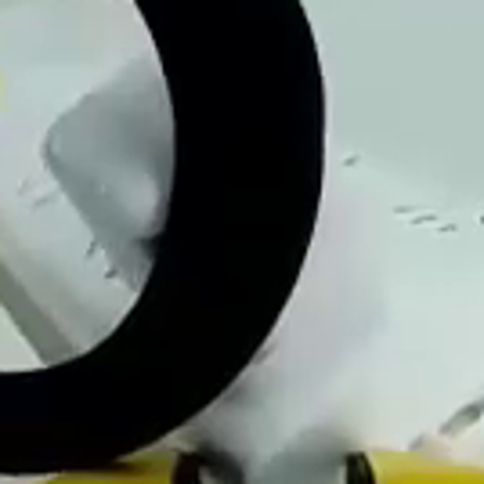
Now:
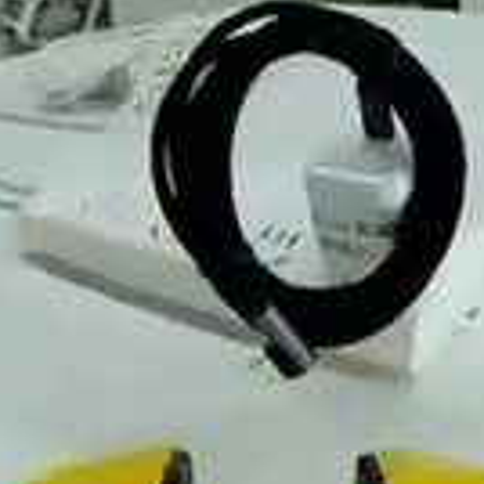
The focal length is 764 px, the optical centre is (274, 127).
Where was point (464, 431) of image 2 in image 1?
out of view
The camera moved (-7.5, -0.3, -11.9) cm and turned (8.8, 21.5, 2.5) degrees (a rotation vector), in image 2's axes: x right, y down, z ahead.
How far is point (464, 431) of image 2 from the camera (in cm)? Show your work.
Same point in image 1: out of view, so can't triangulate
Depth by eye ≈ 21.8 cm
